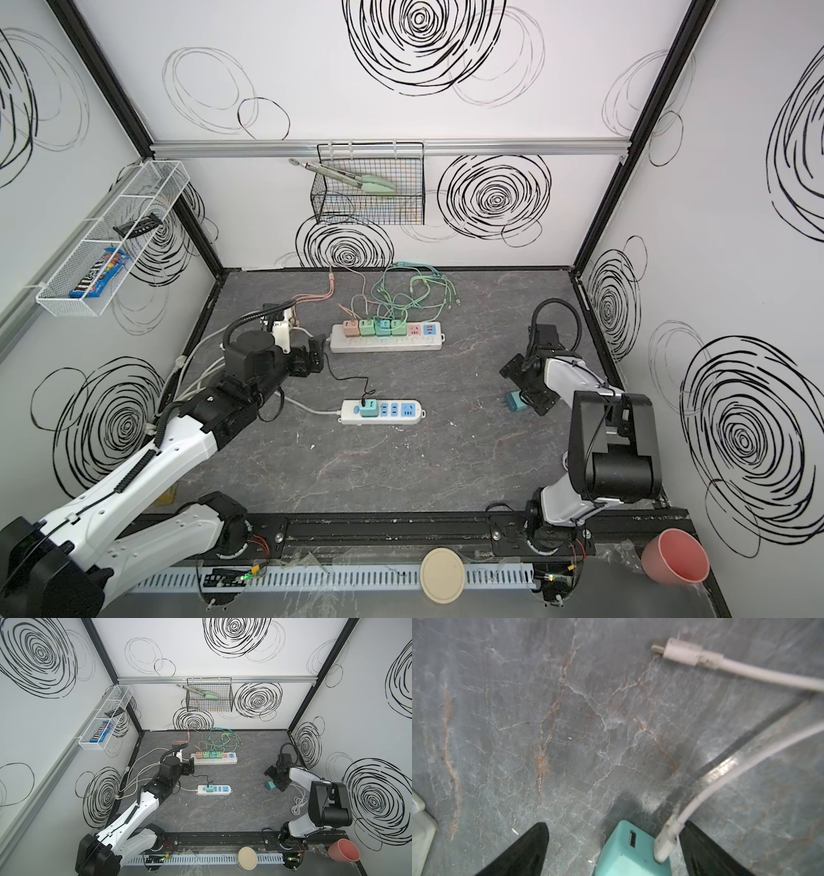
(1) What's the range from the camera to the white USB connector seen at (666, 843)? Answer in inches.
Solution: 3.5
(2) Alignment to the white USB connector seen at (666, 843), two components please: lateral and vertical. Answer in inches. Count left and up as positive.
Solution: -1.3, -0.1
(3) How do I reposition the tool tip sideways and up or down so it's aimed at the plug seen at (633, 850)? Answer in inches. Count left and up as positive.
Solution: -0.5, -0.3
